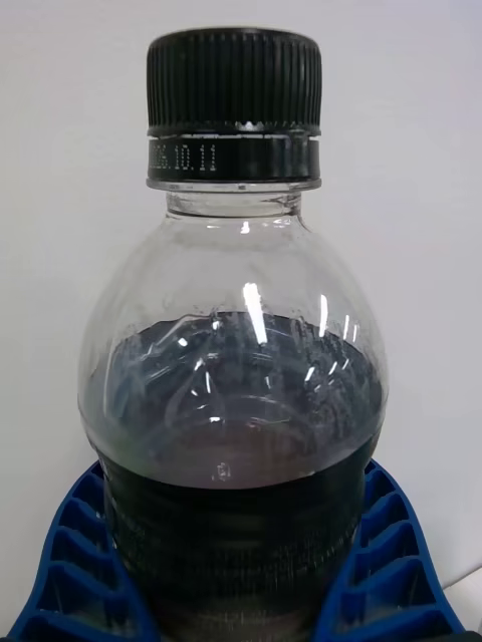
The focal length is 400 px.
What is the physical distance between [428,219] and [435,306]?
0.06m

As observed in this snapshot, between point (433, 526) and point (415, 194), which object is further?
point (433, 526)

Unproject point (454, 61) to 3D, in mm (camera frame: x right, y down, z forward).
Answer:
(113, -138, 206)

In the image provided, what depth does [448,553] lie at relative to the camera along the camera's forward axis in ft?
1.32

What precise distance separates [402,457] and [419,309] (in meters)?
0.13

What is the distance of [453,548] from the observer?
1.321ft

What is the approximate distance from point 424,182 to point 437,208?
20mm

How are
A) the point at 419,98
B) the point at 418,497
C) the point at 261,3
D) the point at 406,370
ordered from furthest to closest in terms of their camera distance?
1. the point at 418,497
2. the point at 406,370
3. the point at 419,98
4. the point at 261,3

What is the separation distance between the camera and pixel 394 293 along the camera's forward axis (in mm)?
242

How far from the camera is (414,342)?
26.5 cm

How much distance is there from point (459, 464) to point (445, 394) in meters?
0.09

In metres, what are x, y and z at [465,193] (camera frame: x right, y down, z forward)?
(0.138, -0.080, 0.239)

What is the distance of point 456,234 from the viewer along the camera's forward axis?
0.812ft

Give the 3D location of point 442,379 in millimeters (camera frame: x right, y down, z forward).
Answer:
(151, 42, 292)

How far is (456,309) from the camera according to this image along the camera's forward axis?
27.2 centimetres

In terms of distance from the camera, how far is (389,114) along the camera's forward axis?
0.20m

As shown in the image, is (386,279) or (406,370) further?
(406,370)

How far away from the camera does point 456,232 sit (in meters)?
0.25

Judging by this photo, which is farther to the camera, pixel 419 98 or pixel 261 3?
pixel 419 98

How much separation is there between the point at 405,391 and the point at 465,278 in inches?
3.46

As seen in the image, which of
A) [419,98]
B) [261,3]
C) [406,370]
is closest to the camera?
[261,3]

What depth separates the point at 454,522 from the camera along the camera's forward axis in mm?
381
